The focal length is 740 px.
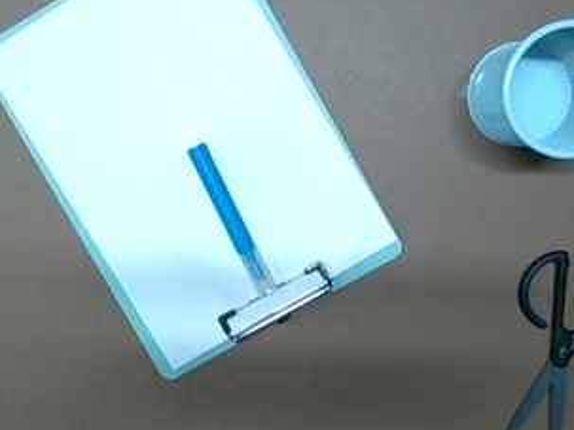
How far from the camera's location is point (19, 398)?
603 millimetres

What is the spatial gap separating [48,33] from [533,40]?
0.363m

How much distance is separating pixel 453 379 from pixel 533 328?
0.249ft

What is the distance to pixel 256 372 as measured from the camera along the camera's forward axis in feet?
1.977

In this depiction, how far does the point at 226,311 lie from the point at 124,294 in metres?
0.085

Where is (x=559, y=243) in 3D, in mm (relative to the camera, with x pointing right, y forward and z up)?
(216, 595, -23)

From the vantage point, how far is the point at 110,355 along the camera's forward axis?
600 millimetres

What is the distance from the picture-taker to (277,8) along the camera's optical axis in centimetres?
57.6

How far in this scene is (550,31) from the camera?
47.8 centimetres

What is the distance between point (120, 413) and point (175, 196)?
188 millimetres

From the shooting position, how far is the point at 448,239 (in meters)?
0.594

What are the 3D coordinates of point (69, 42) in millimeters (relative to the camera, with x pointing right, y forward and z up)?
(-174, 575, 138)

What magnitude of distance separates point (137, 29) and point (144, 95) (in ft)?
0.172

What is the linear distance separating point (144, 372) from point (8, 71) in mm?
269

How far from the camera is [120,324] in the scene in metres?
0.598

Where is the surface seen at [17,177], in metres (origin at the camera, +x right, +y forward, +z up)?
(-0.219, 0.586, 0.031)

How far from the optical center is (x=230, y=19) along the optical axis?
0.574m

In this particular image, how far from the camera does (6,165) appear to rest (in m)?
0.584
